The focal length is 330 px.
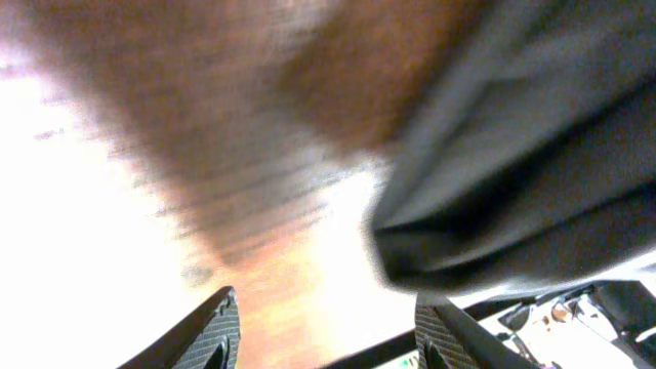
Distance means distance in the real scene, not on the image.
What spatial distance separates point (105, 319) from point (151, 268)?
0.029 m

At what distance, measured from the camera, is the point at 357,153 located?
7.7 cm

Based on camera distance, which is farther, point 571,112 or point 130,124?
point 571,112

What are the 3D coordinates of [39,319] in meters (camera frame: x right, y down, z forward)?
(-0.074, 0.034, 0.084)

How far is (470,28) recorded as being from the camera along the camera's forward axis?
0.198 ft

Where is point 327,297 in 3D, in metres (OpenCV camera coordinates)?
(-0.001, 0.052, 0.153)

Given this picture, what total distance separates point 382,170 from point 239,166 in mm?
37

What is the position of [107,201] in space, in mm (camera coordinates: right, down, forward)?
(-42, 3, 62)

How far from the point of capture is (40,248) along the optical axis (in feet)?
0.215

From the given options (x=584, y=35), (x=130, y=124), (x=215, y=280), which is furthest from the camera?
(x=215, y=280)

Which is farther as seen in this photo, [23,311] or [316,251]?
[316,251]

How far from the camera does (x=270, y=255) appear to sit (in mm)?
102

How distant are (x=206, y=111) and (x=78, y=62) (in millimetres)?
18

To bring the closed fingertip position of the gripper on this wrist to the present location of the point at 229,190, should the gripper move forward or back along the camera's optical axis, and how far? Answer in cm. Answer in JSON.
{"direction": "back", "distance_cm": 2.3}

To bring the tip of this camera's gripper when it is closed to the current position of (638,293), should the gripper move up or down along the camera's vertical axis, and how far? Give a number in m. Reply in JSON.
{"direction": "down", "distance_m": 0.098}

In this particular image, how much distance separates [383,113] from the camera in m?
0.070

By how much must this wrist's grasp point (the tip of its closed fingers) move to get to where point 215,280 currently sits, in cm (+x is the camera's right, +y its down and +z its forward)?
(-3.4, -0.4, 0.7)

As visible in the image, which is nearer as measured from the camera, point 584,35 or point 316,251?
point 584,35

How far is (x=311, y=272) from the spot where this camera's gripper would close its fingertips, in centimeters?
2.8

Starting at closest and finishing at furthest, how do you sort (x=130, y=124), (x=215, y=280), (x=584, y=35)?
(x=130, y=124) → (x=584, y=35) → (x=215, y=280)

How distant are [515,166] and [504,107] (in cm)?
2.4

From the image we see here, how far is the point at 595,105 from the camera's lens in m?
0.090

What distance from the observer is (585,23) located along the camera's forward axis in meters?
0.070

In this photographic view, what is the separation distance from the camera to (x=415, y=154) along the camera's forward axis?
82 millimetres

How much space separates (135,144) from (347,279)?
10.8cm

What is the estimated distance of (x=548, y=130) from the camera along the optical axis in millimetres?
89

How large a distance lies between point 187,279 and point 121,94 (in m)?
0.063
